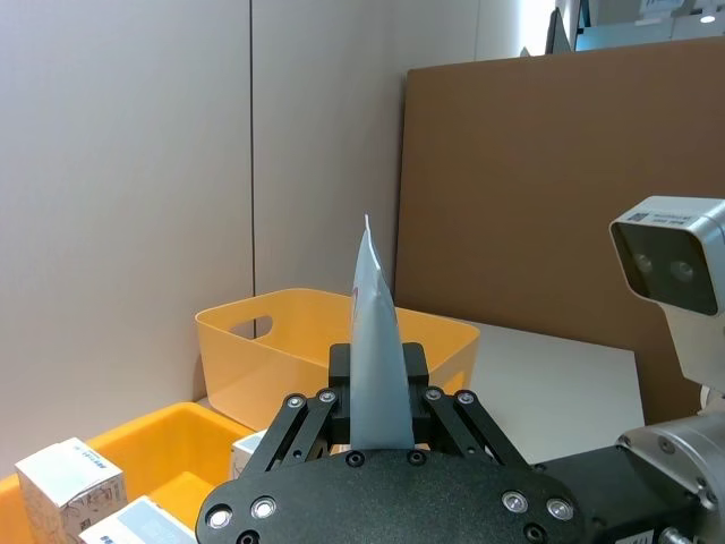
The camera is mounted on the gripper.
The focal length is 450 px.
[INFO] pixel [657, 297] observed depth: 19.3 cm.
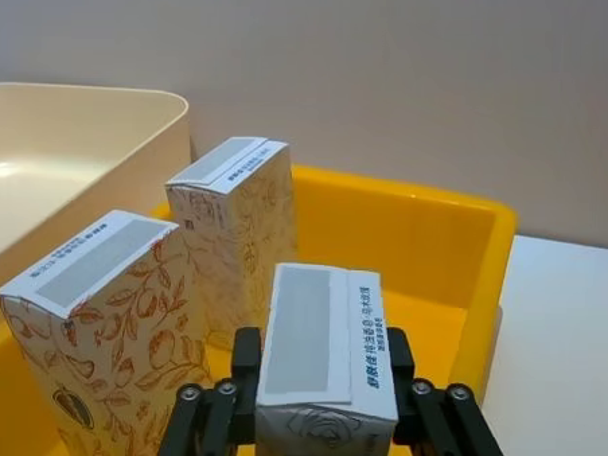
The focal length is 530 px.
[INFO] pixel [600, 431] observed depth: 24.2 cm.
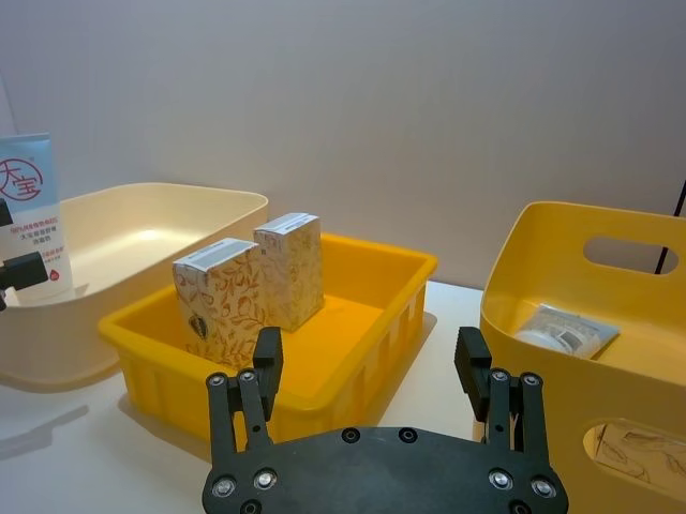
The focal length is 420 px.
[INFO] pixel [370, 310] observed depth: 44.7 cm.
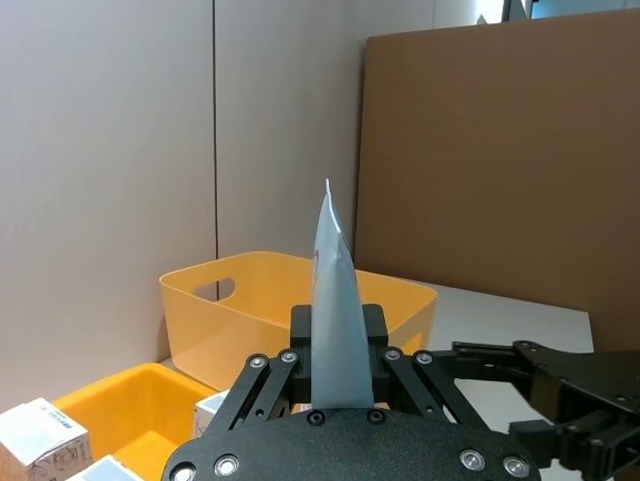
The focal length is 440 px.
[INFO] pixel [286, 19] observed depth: 67.6 cm.
